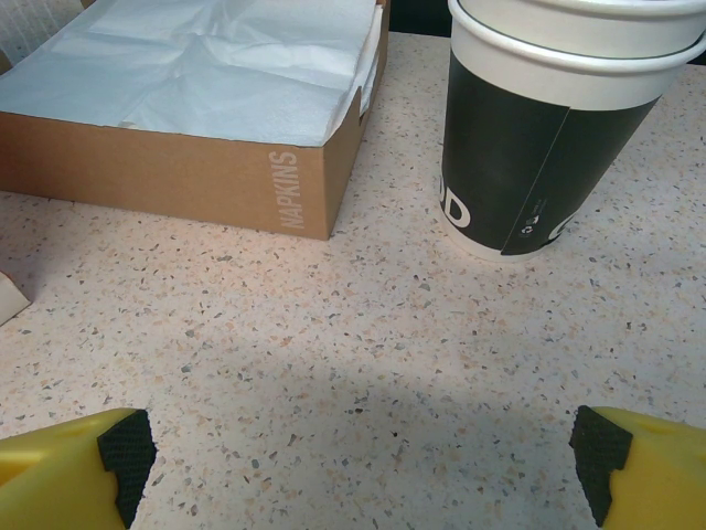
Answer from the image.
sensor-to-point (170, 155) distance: 20 cm
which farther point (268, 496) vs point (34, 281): point (34, 281)
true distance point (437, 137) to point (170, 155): 17 cm
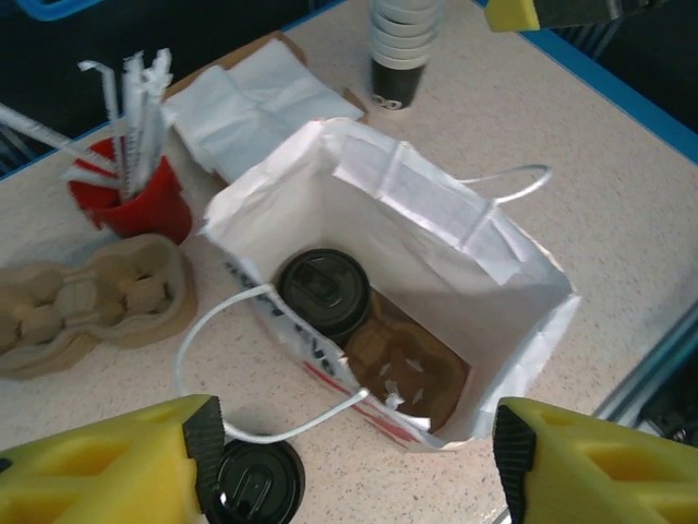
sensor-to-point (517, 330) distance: 33 cm
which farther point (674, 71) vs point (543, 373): point (674, 71)
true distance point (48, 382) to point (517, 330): 49 cm
